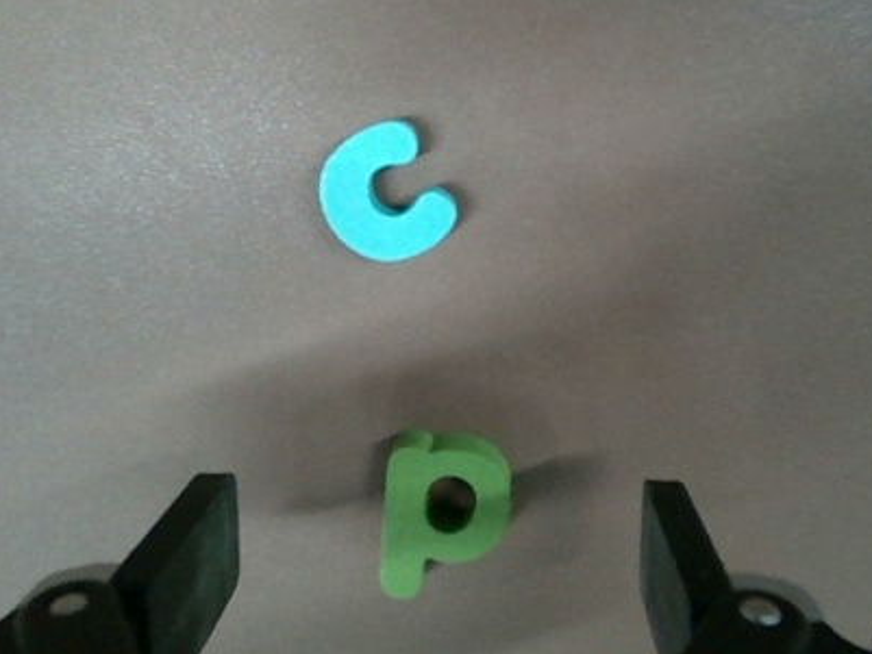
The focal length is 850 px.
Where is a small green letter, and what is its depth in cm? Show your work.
Position in the image: (425, 531)
Opposite edges: (386, 513), (508, 520)
Size in pixels = √((508 − 386)² + (520 − 513)²) = 122 px
Physical size ≈ 2.4 cm
Distance from the camera = focal length × physical size / size in pixels = 850 × 2.4 / 122 = 16.7 cm
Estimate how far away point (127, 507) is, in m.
0.172
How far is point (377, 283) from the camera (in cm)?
16.5
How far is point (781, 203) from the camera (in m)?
0.163
